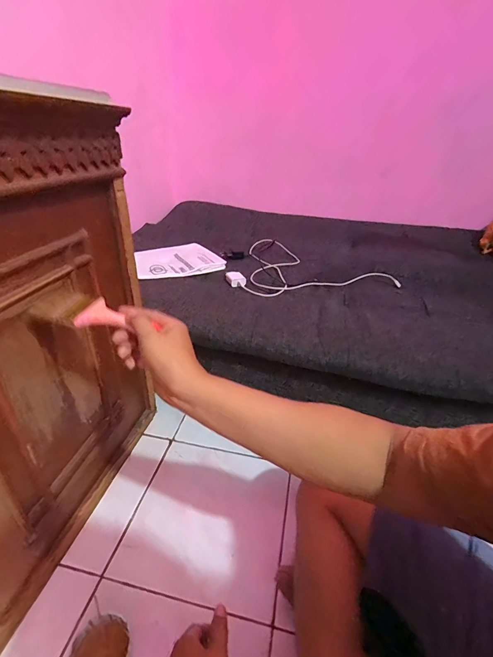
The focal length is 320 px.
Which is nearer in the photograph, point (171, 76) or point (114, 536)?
point (114, 536)

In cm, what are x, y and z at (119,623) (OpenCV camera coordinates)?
(-18.7, 43.2, 47.1)

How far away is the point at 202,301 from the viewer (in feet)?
2.609

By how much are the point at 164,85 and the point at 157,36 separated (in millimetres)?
178

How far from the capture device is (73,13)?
60.51 inches

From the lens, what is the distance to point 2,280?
0.401 m

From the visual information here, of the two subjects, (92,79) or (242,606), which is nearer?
(242,606)

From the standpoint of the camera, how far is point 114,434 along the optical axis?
2.335 ft

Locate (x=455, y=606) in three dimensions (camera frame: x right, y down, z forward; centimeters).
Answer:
(25.1, 33.4, 38.7)

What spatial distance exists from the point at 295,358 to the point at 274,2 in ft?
3.739

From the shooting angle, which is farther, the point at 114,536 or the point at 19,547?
the point at 114,536

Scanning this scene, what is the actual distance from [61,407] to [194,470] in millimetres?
344

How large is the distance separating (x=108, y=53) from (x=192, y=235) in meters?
1.075

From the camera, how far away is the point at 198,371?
36.5 cm

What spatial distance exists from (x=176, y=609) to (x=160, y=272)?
737 millimetres

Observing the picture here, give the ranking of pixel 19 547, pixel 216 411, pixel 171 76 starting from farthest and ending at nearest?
pixel 171 76 → pixel 19 547 → pixel 216 411

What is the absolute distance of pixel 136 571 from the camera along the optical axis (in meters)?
0.574

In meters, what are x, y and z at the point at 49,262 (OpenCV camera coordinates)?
(-0.294, -0.100, 0.482)

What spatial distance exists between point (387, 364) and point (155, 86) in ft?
5.582

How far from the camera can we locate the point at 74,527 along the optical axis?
615mm

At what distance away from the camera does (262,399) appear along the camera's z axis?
364mm

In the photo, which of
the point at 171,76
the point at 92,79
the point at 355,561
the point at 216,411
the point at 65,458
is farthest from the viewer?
the point at 92,79

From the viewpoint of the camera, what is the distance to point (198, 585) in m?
0.557
